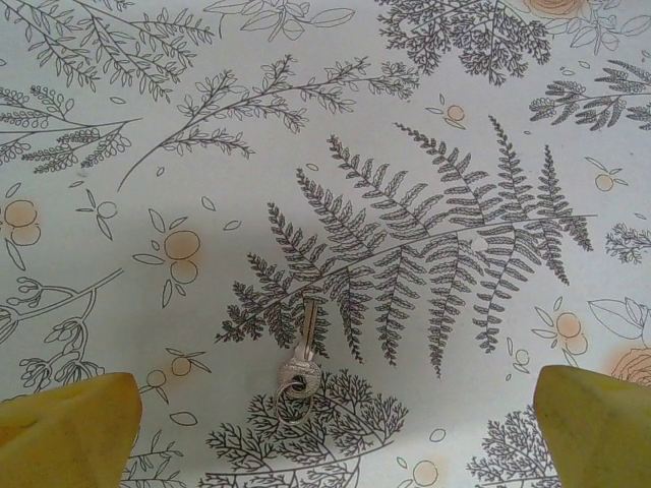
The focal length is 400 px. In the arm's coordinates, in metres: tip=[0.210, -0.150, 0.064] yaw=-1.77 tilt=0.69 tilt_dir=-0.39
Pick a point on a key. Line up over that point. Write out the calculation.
Key: pixel (301, 370)
Spot straight below the gripper: (313, 370)
Gap right in the picture: about -0.005 m
Gap up in the picture: about 0.000 m
Picture right, in the arm's axes = (cos(yaw), sin(yaw)) = (cos(-1.77), sin(-1.77)) = (-0.198, -0.980)
Picture up, in the arm's axes = (-sin(yaw), cos(yaw)) = (0.980, -0.198)
Move = gap right * picture right + gap up * picture up = -0.005 * (-0.198, -0.980) + 0.000 * (0.980, -0.198) = (0.001, 0.005) m
New position = tip + move = (0.210, -0.150) + (0.001, 0.005) = (0.211, -0.145) m
Distance to move = sqrt(0.001^2 + 0.005^2) = 0.005 m
Already lined up (within 0.02 m)? 0.005 < 0.02, so yes
